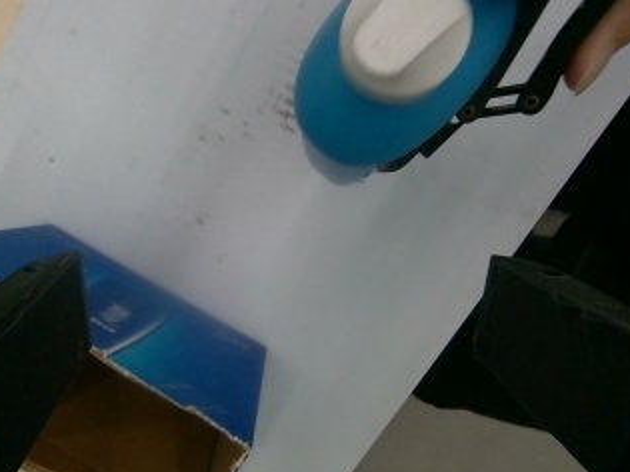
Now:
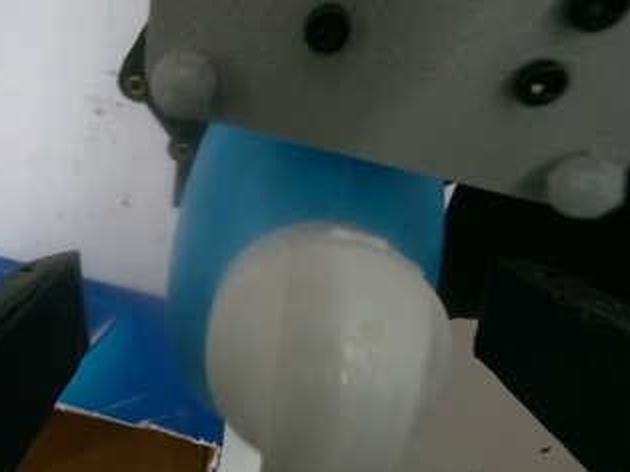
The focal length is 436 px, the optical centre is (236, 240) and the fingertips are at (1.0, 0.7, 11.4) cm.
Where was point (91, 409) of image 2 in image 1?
[149, 382]
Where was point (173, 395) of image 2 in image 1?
[215, 392]
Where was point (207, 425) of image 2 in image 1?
[241, 425]
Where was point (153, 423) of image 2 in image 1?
[198, 409]
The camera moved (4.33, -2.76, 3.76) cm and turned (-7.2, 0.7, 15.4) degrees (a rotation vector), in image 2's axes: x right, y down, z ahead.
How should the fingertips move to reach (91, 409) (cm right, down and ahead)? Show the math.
Same point in image 1: (149, 382)
Lens distortion: small
With the camera's turn undone = (149, 382) rotated by (7.2, -0.7, -15.4) degrees = (179, 342)
Disparity in x = 179 − 91 = 88 px
Pixels from centre = 179 − 236 = -57 px
Depth = (focal length × move right − pixels from centre × move ahead) / disparity = (436 × 4.33 − (-57) × 3.76) / 88 = (1887.88 − (-214.32)) / 88 = 2102.2 / 88 = 23.9 cm
Right of the camera = (x − centre x) × depth / focal length = (91 − 236) × 23.9 / 436 = -7.9 cm
Down from the camera = (y − centre y) × depth / focal length = (409 − 240) × 23.9 / 436 = 9.3 cm
Offset = (right, down, depth) − fingertips = (-7.9, 9.3, 23.9) − (1.0, 0.7, 11.4) = (-8.9, 8.6, 12.5) cm
If I closed now, would that point be between the fingertips? no
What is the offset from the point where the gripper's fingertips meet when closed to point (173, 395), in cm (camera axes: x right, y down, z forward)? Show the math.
Same point in image 1: (215, 392)
Lens distortion: small
With the camera's turn undone = (215, 392) rotated by (7.2, -0.7, -15.4) degrees = (243, 334)
Disparity in x = 243 − 173 = 70 px
Pixels from centre = 243 − 236 = 7 px
Depth = (focal length × move right − pixels from centre × move ahead) / disparity = (436 × 4.33 − 7 × 3.76) / 70 = (1887.88 − 26.32) / 70 = 1861.56 / 70 = 26.6 cm
Right of the camera = (x − centre x) × depth / focal length = (173 − 236) × 26.6 / 436 = -3.8 cm
Down from the camera = (y − centre y) × depth / focal length = (395 − 240) × 26.6 / 436 = 9.5 cm
Offset = (right, down, depth) − fingertips = (-3.8, 9.5, 26.6) − (1.0, 0.7, 11.4) = (-4.8, 8.8, 15.2) cm
If I closed now, would that point be between the fingertips? no
